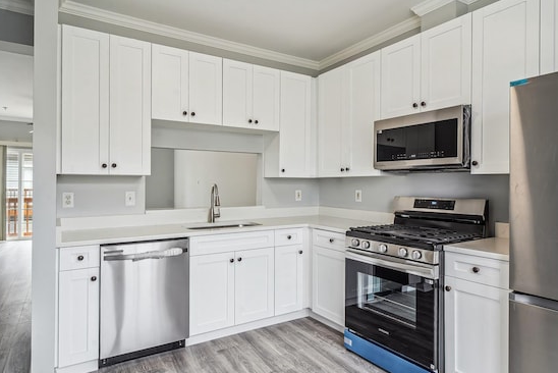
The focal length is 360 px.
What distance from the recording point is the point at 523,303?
1.72 m

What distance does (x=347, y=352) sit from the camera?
2.68 m

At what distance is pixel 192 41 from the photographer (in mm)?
3416

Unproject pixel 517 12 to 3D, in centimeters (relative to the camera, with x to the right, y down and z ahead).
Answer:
(137, -100, 208)

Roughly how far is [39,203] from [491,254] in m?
2.54

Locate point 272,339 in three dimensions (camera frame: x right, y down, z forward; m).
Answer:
(-0.05, 1.21, 2.88)

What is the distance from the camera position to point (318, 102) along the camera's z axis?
3.71 meters

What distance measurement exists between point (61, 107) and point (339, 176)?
2328 millimetres

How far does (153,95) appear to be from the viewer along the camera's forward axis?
2.85 metres

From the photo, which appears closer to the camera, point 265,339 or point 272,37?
point 265,339

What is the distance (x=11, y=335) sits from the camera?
9.69 feet

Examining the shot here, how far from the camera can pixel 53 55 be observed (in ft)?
7.11

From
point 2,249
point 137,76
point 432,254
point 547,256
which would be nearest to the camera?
point 547,256

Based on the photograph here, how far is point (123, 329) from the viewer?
2.43 m

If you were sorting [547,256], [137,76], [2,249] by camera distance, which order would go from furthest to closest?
1. [2,249]
2. [137,76]
3. [547,256]

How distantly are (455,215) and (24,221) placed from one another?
8.65m

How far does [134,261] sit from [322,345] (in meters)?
1.52

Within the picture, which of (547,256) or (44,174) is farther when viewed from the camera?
(44,174)

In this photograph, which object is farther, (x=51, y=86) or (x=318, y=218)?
(x=318, y=218)

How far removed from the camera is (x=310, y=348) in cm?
275

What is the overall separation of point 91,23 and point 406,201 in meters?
2.96

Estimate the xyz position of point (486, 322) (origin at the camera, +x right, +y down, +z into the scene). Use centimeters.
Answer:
(110, 72, 194)

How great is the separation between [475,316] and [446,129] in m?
1.16
